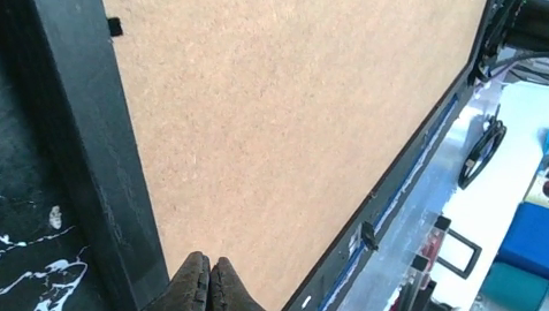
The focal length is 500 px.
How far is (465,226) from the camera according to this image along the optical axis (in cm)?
243.4

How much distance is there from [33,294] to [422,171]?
53.7 centimetres

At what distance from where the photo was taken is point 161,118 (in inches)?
5.83

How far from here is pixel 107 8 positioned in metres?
0.117

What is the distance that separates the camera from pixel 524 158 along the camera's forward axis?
9.260 ft

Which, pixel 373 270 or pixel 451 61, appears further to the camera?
pixel 373 270

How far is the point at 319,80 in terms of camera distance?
0.240m

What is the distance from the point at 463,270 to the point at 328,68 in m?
2.314

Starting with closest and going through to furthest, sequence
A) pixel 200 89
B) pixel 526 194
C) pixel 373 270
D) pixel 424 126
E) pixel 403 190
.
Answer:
pixel 200 89 → pixel 424 126 → pixel 403 190 → pixel 373 270 → pixel 526 194

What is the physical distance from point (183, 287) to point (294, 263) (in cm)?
21.8

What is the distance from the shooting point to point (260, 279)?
0.273 m

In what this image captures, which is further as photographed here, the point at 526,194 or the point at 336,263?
the point at 526,194

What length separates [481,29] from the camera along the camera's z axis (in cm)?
55.8

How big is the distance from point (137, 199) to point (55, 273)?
1.24 inches

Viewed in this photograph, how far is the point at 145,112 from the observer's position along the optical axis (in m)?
0.141

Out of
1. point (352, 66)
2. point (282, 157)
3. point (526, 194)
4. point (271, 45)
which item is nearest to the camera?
point (271, 45)

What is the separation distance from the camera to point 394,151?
0.447 metres

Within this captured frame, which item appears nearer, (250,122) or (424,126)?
(250,122)

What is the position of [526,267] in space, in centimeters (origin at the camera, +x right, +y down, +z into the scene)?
(115.7, 52.4, 239.1)

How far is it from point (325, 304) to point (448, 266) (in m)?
2.086

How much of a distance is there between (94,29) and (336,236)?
0.988 feet

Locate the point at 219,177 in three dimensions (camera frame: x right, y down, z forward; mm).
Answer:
(-22, 9, 191)

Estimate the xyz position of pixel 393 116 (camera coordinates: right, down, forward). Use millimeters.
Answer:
(88, -28, 391)
